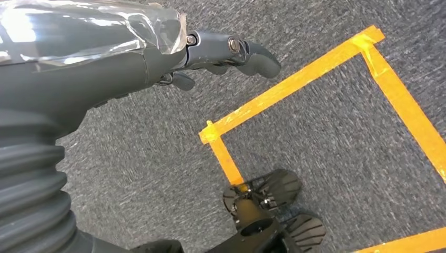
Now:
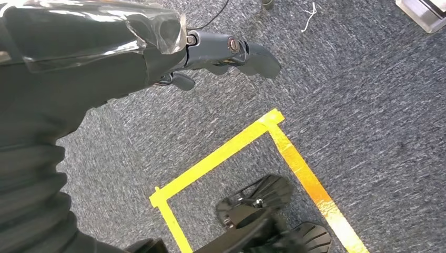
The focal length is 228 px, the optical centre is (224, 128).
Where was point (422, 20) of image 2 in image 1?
out of view
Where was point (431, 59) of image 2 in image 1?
out of view
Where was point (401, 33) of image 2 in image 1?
out of view
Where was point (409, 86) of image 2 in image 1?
out of view
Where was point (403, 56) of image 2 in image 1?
out of view
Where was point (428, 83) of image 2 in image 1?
out of view
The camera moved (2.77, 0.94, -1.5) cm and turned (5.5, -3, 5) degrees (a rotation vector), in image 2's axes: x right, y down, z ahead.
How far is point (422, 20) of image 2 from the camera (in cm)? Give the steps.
In image 1: out of view, so can't triangulate
Depth ≈ 17.2 cm
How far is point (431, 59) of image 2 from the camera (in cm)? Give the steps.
In image 1: out of view, so can't triangulate
Depth ≈ 17.1 cm
